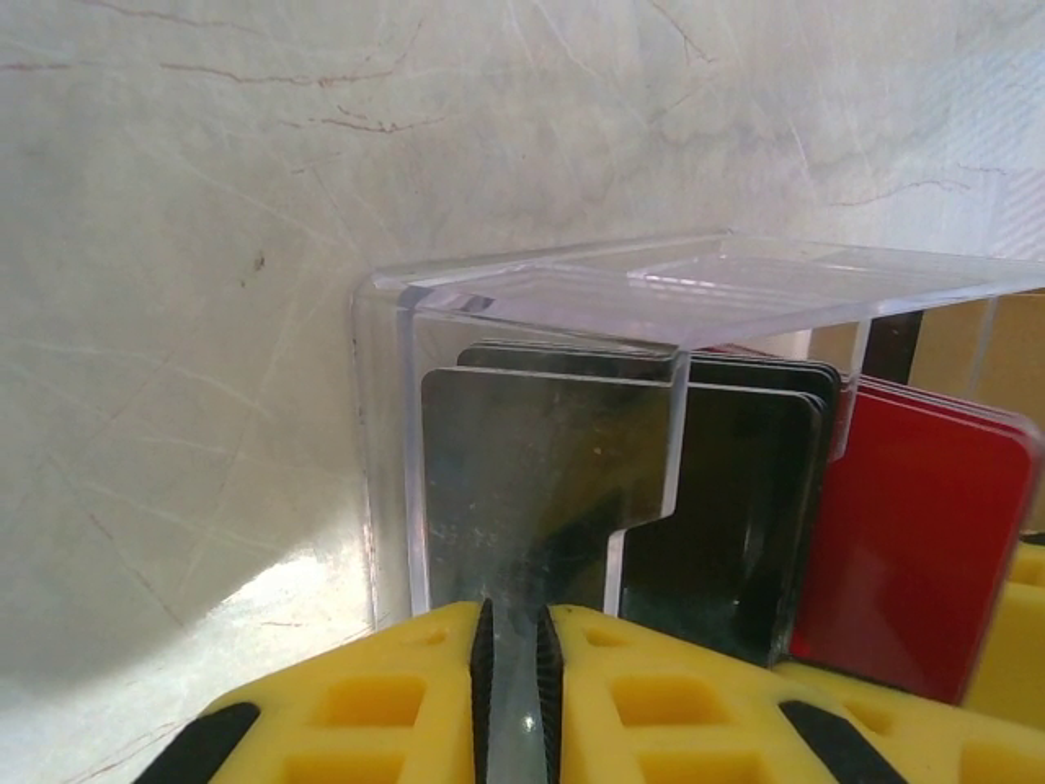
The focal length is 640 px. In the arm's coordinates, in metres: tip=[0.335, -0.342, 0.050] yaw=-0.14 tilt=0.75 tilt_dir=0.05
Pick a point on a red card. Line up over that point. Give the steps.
Red card: pixel (915, 541)
Going straight down, the gripper lands at: (446, 583)
Gap right in the image ≈ 0.046 m
Gap up in the image ≈ 0.012 m
Image right, in the arm's axes = (cos(yaw), sin(yaw)) = (cos(-0.14), sin(-0.14)) = (0.990, -0.140)
Image up, in the arm's axes = (-sin(yaw), cos(yaw)) = (0.140, 0.990)
Move = gap right × image right + gap up × image up = 0.046 × (0.990, -0.140) + 0.012 × (0.140, 0.990) = (0.047, 0.005) m
New position = tip + move = (0.335, -0.342) + (0.047, 0.005) = (0.382, -0.337) m
Length of the move = √(0.047² + 0.005²) = 0.047 m
Already lined up (within 0.02 m)? 0.047 ≥ 0.02, so no
